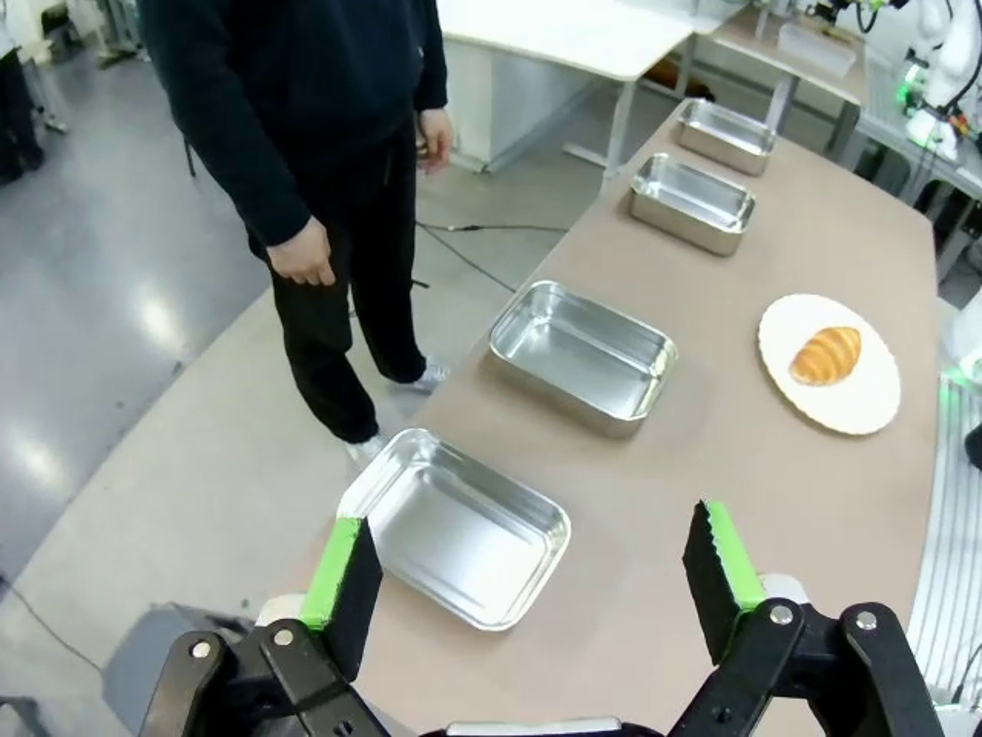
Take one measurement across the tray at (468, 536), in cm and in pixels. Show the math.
Actual size ≈ 13.0 cm
Opposite edges: (414, 588), (489, 468)
Size in pixels = √((489 − 414)² + (588 − 468)²) = 142 px
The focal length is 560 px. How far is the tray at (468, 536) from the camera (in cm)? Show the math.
Distance = focal length × actual size ÷ size in pixels = 560 × 13.0 ÷ 142 = 51.3 cm
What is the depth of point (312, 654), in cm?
8.6
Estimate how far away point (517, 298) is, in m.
0.61
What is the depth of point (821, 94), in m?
2.77
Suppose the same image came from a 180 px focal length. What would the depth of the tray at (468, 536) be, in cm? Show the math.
Distance = focal length × actual size ÷ size in pixels = 180 × 13.0 ÷ 142 = 16.5 cm
